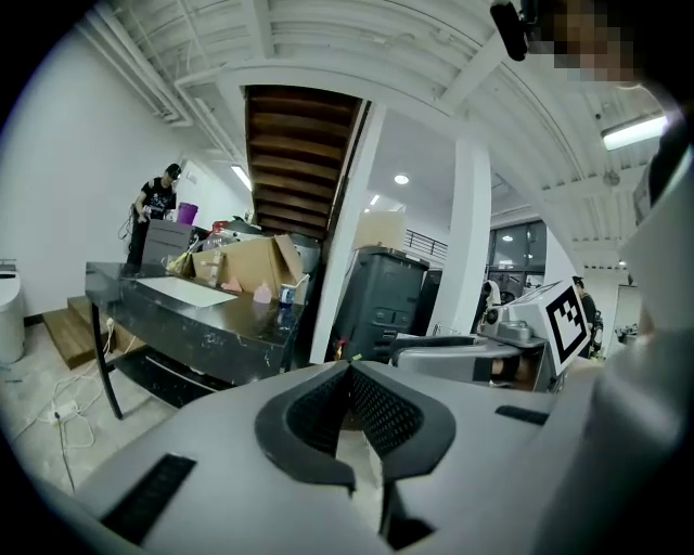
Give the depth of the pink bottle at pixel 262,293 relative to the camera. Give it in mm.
It's 675 mm away.
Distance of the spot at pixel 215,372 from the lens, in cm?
Depth: 32.7 cm.
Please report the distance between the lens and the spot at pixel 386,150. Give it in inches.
It's 93.8 in away.
